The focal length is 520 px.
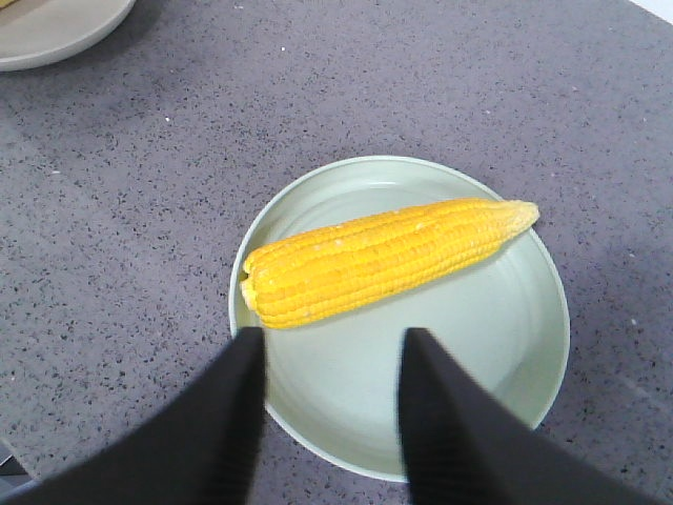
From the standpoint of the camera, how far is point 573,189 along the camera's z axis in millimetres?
372

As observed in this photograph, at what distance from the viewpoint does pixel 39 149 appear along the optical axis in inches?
13.69

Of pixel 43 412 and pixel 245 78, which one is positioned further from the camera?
pixel 245 78

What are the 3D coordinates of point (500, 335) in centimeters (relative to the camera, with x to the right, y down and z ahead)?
(9.6, 6.0, 30.6)

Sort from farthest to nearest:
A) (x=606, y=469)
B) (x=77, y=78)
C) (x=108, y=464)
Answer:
(x=77, y=78) → (x=606, y=469) → (x=108, y=464)

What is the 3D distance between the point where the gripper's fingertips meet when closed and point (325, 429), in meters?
0.165

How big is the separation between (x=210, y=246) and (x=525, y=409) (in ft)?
0.666

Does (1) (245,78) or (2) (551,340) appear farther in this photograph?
(1) (245,78)

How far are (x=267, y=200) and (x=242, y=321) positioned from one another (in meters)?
0.094

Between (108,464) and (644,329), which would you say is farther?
(644,329)

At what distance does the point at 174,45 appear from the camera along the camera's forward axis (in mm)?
403

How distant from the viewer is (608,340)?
12.64 inches

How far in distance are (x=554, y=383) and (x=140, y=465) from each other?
10.28 inches

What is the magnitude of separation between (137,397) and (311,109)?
0.226m

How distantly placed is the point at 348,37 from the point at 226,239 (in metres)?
0.205

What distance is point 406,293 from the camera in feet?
1.034

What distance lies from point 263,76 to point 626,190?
0.911ft

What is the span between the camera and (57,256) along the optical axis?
31.4cm

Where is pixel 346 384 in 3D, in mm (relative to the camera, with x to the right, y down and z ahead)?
(6, 83, 286)

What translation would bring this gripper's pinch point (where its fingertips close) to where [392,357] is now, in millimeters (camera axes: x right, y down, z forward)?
(33, 40, 176)

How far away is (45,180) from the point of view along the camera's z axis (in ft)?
1.107

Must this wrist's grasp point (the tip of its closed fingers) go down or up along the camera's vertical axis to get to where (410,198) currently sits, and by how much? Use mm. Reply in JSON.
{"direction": "up", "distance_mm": 53}

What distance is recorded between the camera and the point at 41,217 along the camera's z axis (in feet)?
1.067

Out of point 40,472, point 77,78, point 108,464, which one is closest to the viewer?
point 108,464

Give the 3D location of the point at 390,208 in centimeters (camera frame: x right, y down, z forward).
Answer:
(3.6, -1.6, 33.7)

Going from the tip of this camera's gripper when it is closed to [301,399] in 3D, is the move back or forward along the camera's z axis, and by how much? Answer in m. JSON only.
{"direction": "forward", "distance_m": 0.157}

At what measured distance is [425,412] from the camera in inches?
3.76
